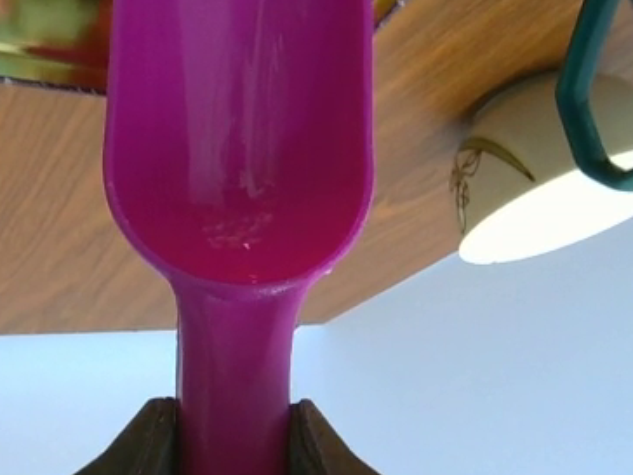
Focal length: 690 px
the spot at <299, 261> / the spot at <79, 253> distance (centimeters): 29.4
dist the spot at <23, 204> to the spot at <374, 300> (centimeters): 39.9
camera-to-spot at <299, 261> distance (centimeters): 11.9
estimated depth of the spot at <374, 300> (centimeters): 65.7
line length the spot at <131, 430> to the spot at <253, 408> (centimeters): 2.2
